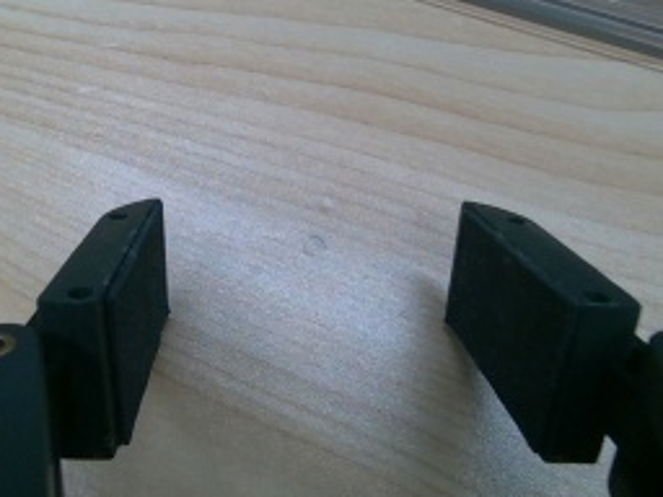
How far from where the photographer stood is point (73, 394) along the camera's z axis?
0.07 metres

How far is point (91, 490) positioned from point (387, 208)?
3.14 inches

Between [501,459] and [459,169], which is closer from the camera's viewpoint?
[501,459]

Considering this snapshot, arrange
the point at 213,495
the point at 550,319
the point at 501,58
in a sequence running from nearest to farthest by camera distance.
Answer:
the point at 550,319, the point at 213,495, the point at 501,58

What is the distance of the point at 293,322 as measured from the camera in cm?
11.1

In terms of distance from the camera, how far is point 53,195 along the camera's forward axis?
0.385 feet

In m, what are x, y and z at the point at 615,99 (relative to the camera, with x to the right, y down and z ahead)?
(0.069, -0.037, 0.146)

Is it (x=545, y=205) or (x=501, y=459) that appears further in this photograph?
(x=545, y=205)

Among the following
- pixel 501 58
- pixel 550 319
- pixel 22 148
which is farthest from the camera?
pixel 501 58

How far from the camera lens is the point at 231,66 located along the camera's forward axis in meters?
0.14

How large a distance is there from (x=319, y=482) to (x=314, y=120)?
0.08 meters

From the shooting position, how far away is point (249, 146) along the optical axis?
0.13 m

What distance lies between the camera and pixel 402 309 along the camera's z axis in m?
0.12

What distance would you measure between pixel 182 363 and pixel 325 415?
0.03m

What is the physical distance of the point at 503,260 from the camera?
8.4 centimetres

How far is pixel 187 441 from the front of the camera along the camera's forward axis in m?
0.10

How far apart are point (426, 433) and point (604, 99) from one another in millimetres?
95

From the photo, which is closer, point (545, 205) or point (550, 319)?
point (550, 319)

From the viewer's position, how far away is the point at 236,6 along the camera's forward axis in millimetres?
148

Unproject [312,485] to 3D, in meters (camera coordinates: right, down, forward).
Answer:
(-0.004, 0.041, 0.099)

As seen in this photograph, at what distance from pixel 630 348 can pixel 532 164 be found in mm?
70

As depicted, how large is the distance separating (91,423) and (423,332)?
67mm

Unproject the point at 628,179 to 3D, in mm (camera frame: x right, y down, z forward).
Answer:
(67, -16, 136)
